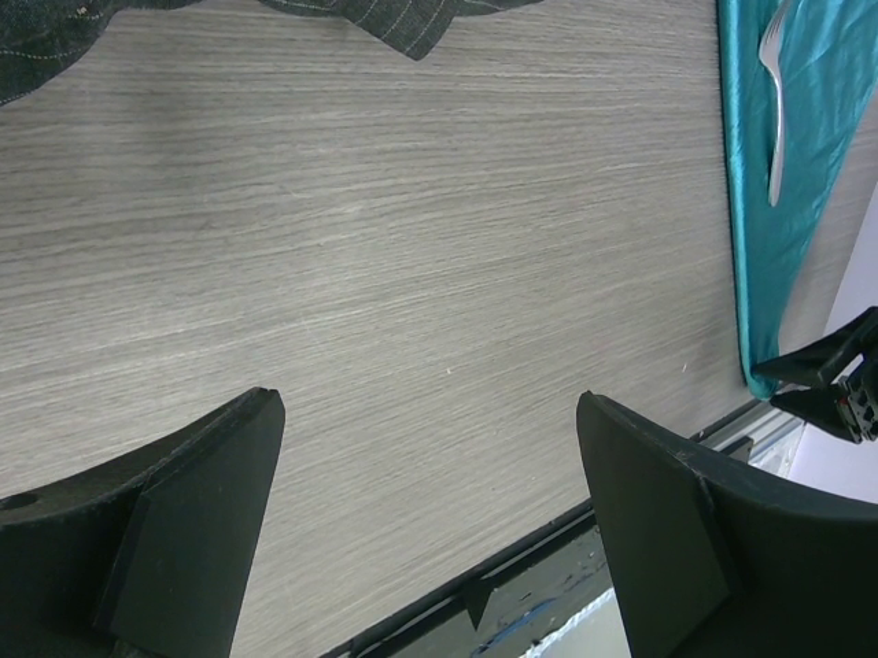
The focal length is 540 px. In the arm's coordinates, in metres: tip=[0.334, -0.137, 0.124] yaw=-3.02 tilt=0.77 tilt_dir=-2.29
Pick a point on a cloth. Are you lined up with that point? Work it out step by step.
Cloth: pixel (56, 44)
Going straight down, the gripper lands at: (279, 294)
Gap right in the picture ≈ -0.063 m
Gap up in the picture ≈ 0.089 m
Picture right, in the arm's axes = (cos(yaw), sin(yaw)) = (cos(-3.02), sin(-3.02)) = (-0.993, -0.121)
Picture up, in the arm's axes = (-sin(yaw), cos(yaw)) = (0.121, -0.993)
Move = gap right × picture right + gap up × picture up = -0.063 × (-0.993, -0.121) + 0.089 × (0.121, -0.993) = (0.073, -0.081) m
Goal = tip + move = (0.334, -0.137) + (0.073, -0.081) = (0.407, -0.218) m
Length of the move = √(0.073² + (-0.081)²) = 0.109 m
Lined up (within 0.02 m)? 0.109 ≥ 0.02, so no
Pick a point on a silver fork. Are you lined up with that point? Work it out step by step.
Silver fork: pixel (770, 47)
Going straight down, the gripper lands at: (279, 294)
Gap right in the picture ≈ 0.371 m
Gap up in the picture ≈ 0.119 m
Picture right, in the arm's axes = (cos(yaw), sin(yaw)) = (cos(-3.02), sin(-3.02)) = (-0.993, -0.121)
Picture up, in the arm's axes = (-sin(yaw), cos(yaw)) = (0.121, -0.993)
Move = gap right × picture right + gap up × picture up = 0.371 × (-0.993, -0.121) + 0.119 × (0.121, -0.993) = (-0.354, -0.163) m
Goal = tip + move = (0.334, -0.137) + (-0.354, -0.163) = (-0.020, -0.300) m
Length of the move = √((-0.354)² + (-0.163)²) = 0.390 m
Lined up (within 0.02 m)? 0.390 ≥ 0.02, so no
